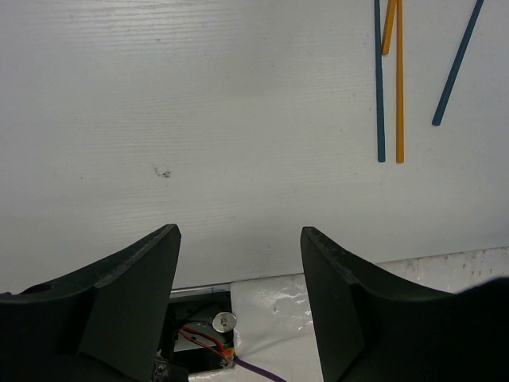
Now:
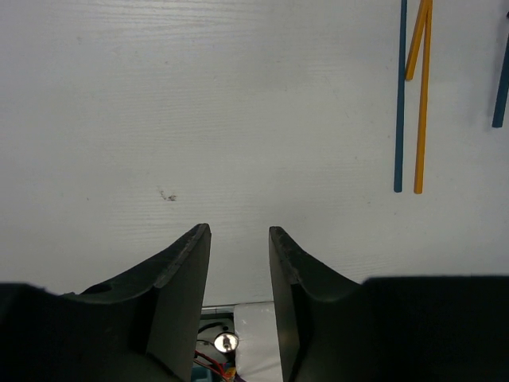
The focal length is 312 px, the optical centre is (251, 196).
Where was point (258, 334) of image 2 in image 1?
[255, 312]
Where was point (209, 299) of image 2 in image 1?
[205, 279]
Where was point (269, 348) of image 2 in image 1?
[265, 327]
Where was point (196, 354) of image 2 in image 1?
[194, 337]
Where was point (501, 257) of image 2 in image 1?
[479, 223]
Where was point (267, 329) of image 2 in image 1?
[264, 307]
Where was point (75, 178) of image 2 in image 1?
[68, 157]
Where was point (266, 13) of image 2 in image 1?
out of view
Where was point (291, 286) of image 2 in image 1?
on the gripper
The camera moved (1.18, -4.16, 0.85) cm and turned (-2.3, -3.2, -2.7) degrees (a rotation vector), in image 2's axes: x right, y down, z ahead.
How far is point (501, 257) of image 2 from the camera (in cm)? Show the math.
Match in image 1: (479, 223)
Lens distortion: small
Corrected for the turn = (479, 223) rotated by (2.3, 3.2, 2.7) degrees = (505, 223)
Disparity in y = 223 − 257 = -34 px
Pixels from centre = 223 − 196 = 27 px
Depth = (focal length × move down − pixels from centre × move ahead) ÷ disparity = (312 × (-4.16) − 27 × 0.85) ÷ (-34) = (-1297.92 − 22.95) ÷ (-34) = -1320.87 ÷ (-34) = 38.8 cm
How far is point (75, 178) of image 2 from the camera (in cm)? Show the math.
Match in image 1: (68, 157)
Lens distortion: small
Corrected for the turn = (68, 157) rotated by (2.3, 3.2, 2.7) degrees = (92, 138)
Disparity in y = 138 − 178 = -40 px
Pixels from centre = 138 − 196 = -58 px
Depth = (focal length × move down − pixels from centre × move ahead) ÷ disparity = (312 × (-4.16) − (-58) × 0.85) ÷ (-40) = (-1297.92 − (-49.3)) ÷ (-40) = -1248.62 ÷ (-40) = 31.2 cm
